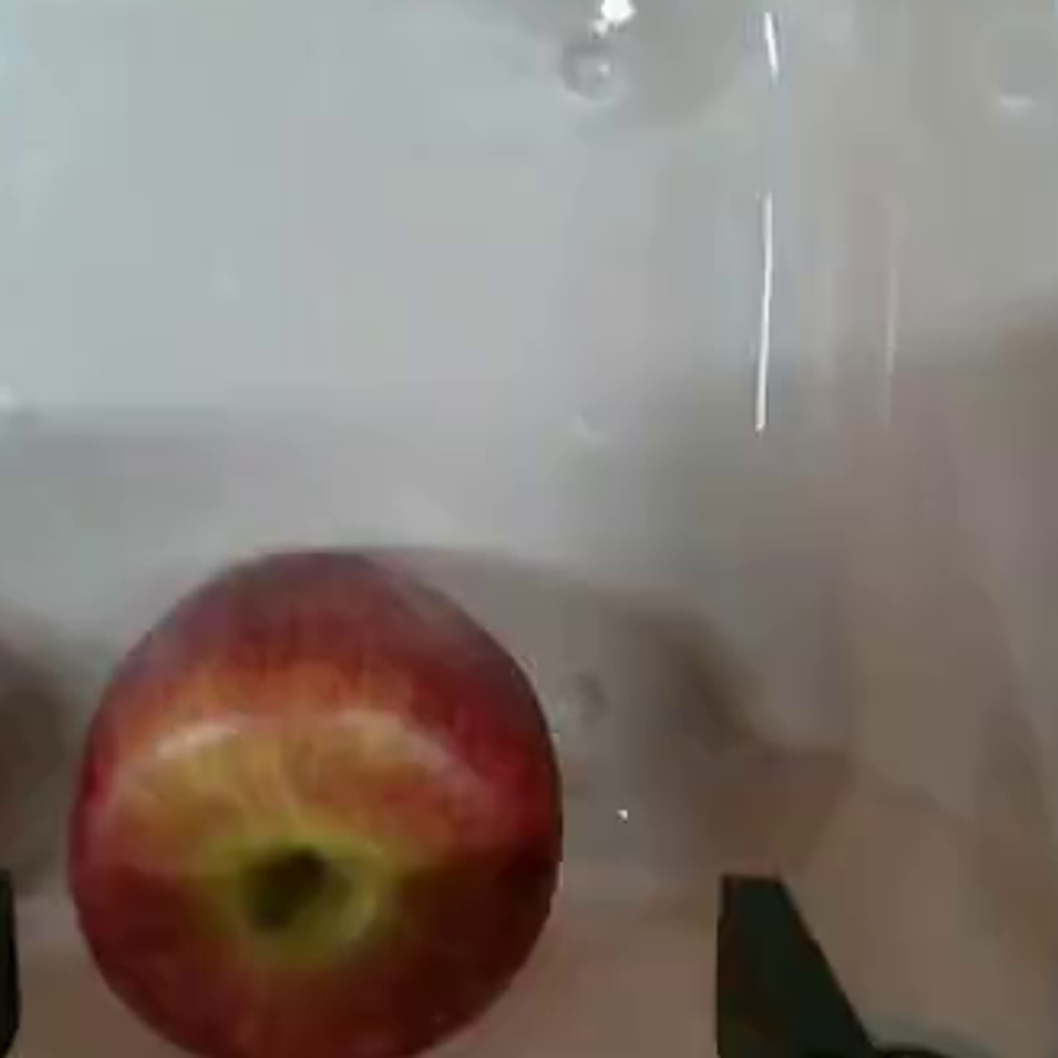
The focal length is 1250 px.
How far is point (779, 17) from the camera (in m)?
0.21
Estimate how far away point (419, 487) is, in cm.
22.7
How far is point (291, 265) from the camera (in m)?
0.22
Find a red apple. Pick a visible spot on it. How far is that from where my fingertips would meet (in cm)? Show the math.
Where the fingertips would meet: at (373, 898), depth ≈ 15.6 cm
Red apple: at (316, 837), depth ≈ 17.0 cm
Ahead = object depth - fingertip depth = 17.0 - 15.6 = 1.4 cm
Right of the fingertips ≈ -0.8 cm
Down from the fingertips ≈ -0.4 cm
Straight-line distance = sqrt(ahead^2 + right^2 + down^2) = sqrt(1.4^2 + (-0.8)^2 + (-0.4)^2) = 1.7 cm
